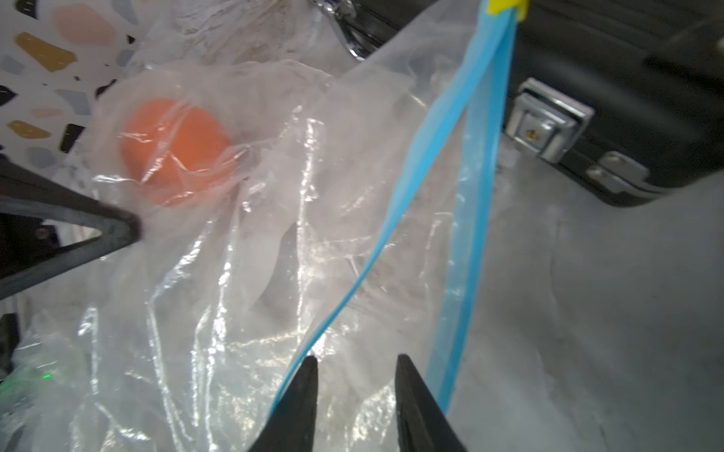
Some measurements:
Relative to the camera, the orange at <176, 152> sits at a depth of 18.4 centimetres.
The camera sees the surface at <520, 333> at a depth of 13.1 centimetres.
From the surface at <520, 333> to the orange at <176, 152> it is 24.4 centimetres.
